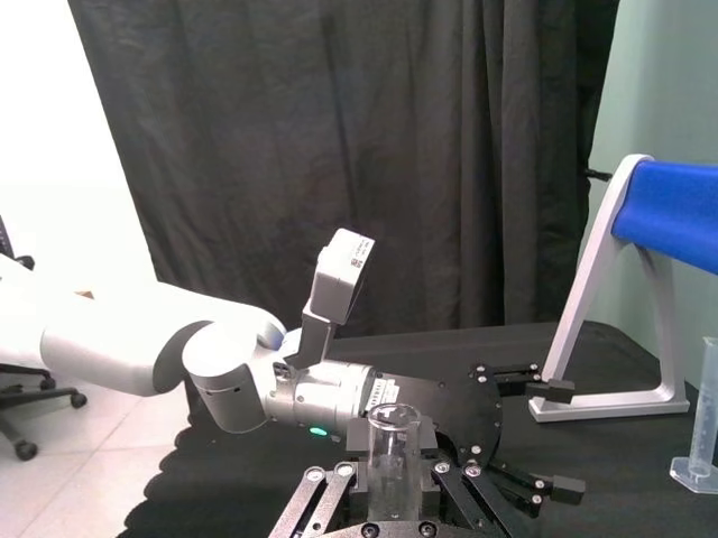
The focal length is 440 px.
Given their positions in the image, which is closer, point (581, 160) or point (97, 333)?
point (97, 333)

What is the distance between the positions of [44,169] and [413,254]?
6.331 feet

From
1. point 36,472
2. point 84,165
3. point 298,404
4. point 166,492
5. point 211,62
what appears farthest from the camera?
point 84,165

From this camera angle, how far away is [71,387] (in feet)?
6.500

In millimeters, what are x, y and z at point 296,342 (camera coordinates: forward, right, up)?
(313, -47, -47)

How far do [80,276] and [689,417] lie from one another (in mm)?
2552

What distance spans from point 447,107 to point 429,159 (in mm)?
127

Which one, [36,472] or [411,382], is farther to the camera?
[36,472]

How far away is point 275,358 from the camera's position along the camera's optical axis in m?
0.323

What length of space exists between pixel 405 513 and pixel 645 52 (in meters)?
1.154

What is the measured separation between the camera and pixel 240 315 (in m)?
0.386

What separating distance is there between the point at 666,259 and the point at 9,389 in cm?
240.7

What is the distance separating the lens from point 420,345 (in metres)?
0.665

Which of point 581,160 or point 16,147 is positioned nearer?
point 581,160

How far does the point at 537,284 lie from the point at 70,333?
717 mm

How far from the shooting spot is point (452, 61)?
0.945m

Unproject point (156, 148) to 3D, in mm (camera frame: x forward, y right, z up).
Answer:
(1238, -583, 361)

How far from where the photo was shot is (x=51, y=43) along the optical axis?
1860 millimetres

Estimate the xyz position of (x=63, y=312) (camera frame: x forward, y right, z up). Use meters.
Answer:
(0.384, -0.263, -0.032)

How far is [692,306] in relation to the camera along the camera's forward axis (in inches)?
33.57

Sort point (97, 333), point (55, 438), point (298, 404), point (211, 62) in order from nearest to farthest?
point (298, 404)
point (97, 333)
point (211, 62)
point (55, 438)

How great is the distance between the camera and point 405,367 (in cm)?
61.2

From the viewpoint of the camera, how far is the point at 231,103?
45.13 inches
